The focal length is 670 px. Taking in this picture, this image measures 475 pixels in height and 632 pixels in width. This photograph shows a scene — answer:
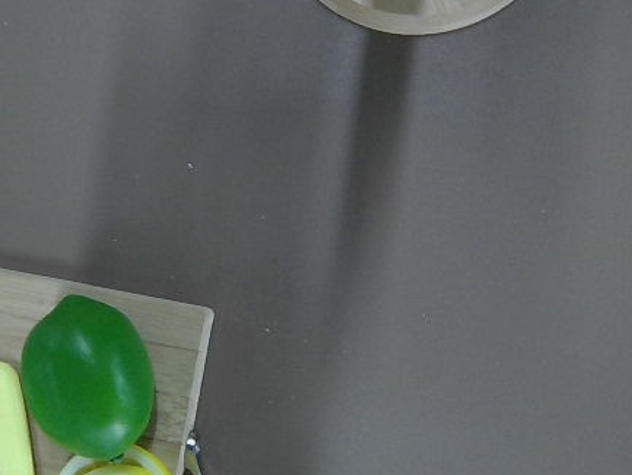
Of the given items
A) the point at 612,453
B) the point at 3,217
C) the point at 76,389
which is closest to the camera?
the point at 76,389

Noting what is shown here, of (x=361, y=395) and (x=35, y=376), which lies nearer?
(x=35, y=376)

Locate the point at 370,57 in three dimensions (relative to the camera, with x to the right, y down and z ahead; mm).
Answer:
(27, -90, 343)

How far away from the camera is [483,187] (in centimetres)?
33.5

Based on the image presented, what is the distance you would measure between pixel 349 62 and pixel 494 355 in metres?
0.162

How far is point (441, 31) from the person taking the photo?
341 mm

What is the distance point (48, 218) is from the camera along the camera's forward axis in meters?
0.344

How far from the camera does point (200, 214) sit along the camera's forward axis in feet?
1.118

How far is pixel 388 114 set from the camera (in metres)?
0.340

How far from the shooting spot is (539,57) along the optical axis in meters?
0.338

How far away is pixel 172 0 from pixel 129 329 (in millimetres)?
171

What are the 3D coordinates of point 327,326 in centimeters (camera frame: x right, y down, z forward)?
(0.6, 4.4, 33.4)

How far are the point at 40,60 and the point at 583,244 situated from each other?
11.42 inches

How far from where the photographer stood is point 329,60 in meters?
0.343

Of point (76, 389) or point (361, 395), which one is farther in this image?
point (361, 395)

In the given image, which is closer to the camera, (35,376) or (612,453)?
(35,376)

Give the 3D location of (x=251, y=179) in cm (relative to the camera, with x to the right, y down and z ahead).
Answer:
(-3.2, -2.9, 34.1)

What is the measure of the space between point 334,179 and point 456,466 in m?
0.153

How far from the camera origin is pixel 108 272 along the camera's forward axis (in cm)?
34.1

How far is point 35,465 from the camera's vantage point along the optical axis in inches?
12.50

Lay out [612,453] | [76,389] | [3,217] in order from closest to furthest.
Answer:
[76,389] → [612,453] → [3,217]

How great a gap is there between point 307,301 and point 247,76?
11.8cm

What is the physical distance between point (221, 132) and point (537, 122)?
15.8 centimetres
